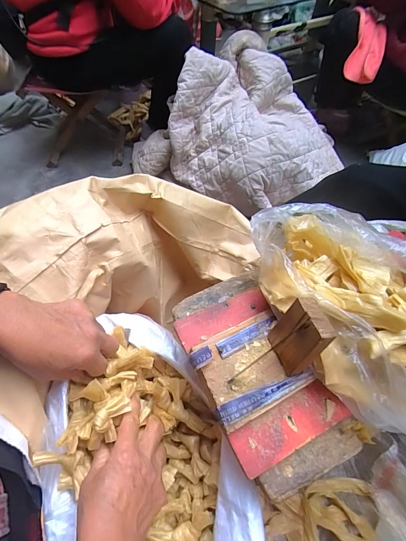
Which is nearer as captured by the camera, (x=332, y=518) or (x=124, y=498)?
(x=124, y=498)

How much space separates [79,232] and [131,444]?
25.9 cm

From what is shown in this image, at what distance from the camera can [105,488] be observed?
0.278m

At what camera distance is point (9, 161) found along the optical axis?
1196 millimetres

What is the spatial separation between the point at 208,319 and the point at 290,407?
0.125 metres

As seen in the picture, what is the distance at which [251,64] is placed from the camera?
103.8cm

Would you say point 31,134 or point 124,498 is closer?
point 124,498

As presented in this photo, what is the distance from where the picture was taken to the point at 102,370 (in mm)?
351

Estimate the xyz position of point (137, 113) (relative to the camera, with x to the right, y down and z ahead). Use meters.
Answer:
(-0.279, -0.672, 1.261)

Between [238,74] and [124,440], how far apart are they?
1.181 m

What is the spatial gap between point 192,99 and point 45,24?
0.450 m

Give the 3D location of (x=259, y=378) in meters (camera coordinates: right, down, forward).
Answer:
(0.057, 0.109, 0.297)

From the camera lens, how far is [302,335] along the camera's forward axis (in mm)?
269

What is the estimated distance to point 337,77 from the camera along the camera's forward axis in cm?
119.1

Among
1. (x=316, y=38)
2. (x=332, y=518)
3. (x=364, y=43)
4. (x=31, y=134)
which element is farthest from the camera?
(x=316, y=38)

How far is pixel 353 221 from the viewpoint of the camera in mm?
319

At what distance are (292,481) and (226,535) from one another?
10.2 cm

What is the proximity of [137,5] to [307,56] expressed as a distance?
4.678 ft

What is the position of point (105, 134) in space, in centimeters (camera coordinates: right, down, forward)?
(-40.5, -56.6, 122.2)

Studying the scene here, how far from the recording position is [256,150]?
0.869 m

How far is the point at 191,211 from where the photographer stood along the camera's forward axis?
0.532 m

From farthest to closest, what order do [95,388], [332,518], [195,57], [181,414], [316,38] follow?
1. [316,38]
2. [195,57]
3. [332,518]
4. [181,414]
5. [95,388]

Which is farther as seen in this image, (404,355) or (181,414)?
(181,414)
